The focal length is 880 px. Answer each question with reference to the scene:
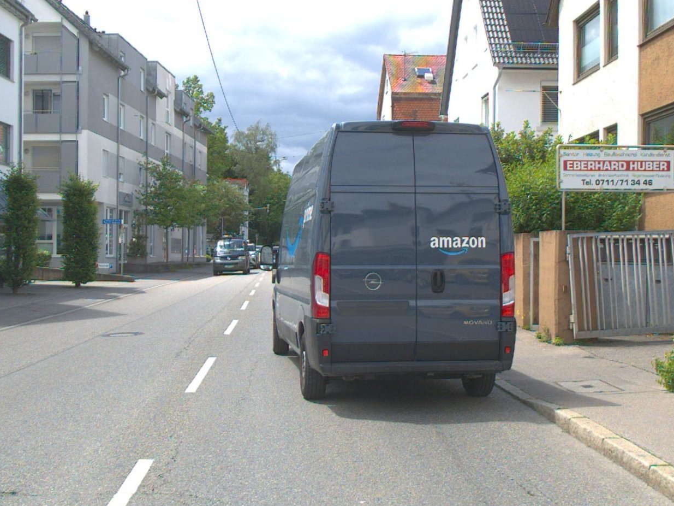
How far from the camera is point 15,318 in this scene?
1923 cm

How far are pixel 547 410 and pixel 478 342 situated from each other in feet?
3.12

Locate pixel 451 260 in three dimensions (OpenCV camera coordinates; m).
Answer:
(1.07, 0.07, 8.28)

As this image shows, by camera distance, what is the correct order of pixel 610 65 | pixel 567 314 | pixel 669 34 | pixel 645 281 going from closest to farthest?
pixel 567 314
pixel 645 281
pixel 669 34
pixel 610 65

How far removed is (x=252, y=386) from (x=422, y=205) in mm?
3103

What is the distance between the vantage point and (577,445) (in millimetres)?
7047

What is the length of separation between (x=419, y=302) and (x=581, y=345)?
19.4ft

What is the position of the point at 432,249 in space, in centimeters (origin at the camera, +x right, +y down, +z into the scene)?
(89, -3, 824)

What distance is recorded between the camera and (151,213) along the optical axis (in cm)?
5298

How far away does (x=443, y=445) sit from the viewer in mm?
7052

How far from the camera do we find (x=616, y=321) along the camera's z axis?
1473cm

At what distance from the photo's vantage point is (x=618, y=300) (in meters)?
14.8

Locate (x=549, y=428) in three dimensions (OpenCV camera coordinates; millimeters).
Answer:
(1837, 1450, 7689)

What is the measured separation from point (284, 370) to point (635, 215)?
7.59 metres

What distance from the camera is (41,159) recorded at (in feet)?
150

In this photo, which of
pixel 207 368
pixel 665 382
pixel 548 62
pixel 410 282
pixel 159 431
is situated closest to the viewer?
pixel 159 431

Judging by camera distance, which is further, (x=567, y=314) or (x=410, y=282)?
(x=567, y=314)

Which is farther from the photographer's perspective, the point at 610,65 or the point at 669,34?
the point at 610,65

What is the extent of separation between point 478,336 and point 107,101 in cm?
4284

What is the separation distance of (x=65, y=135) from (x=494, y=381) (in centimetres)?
3933

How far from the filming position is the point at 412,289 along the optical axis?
324 inches

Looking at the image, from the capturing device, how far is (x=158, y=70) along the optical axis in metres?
58.8
